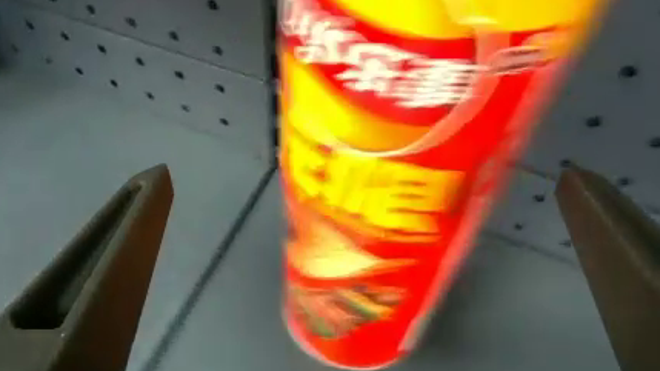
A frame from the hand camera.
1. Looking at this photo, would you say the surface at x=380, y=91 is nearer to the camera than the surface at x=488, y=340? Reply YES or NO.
YES
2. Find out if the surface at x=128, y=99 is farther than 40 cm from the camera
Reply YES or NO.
NO
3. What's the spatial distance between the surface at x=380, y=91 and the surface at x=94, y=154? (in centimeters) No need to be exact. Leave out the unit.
24
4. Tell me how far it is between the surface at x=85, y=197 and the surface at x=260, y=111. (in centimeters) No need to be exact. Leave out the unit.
10
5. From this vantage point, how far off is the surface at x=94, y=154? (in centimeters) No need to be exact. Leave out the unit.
29
